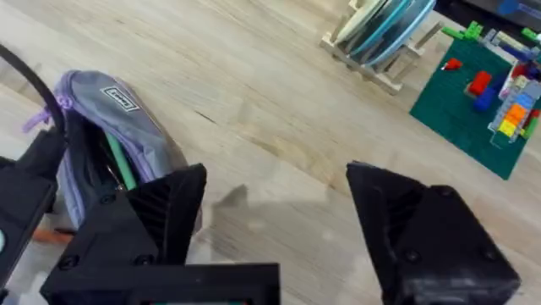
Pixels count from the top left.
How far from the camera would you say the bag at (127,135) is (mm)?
293
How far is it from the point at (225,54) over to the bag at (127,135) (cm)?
18.6
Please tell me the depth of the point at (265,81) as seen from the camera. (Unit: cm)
41.8
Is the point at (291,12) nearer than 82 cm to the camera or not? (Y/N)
Y
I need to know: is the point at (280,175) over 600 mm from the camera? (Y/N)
N
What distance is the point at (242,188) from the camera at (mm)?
388
